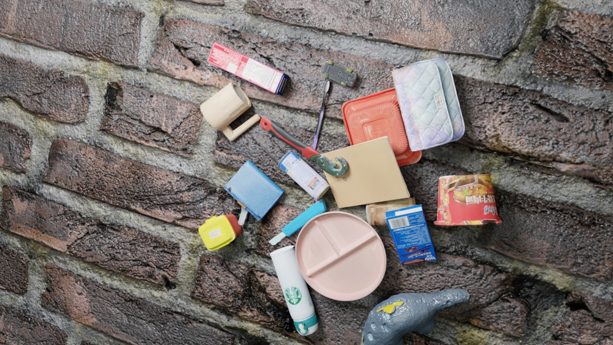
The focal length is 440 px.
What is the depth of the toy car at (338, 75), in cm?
106.8
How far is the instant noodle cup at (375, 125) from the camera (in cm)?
103.4
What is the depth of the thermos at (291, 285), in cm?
113.2
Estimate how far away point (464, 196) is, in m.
0.92
